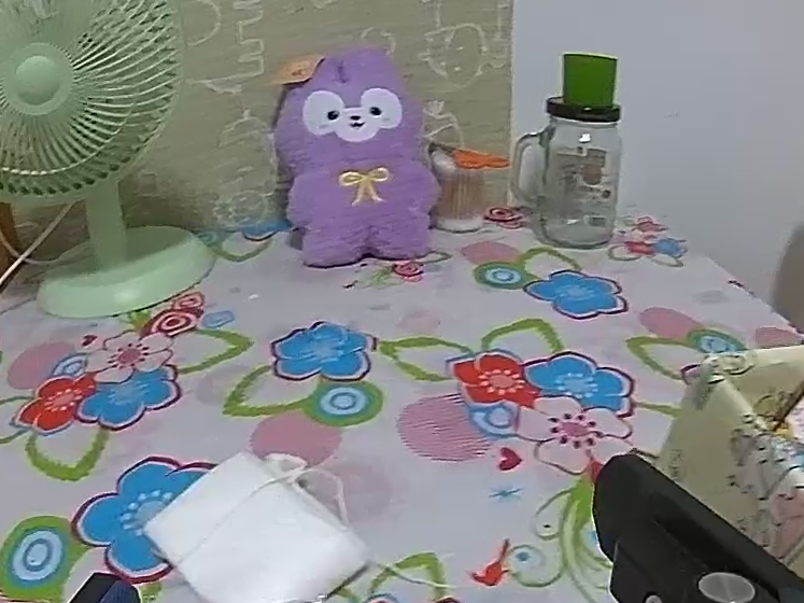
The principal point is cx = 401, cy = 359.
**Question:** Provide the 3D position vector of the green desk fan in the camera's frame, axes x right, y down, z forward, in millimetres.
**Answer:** (-253, -215, 366)

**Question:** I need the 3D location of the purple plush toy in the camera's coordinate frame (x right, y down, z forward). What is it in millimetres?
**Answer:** (-58, -233, 562)

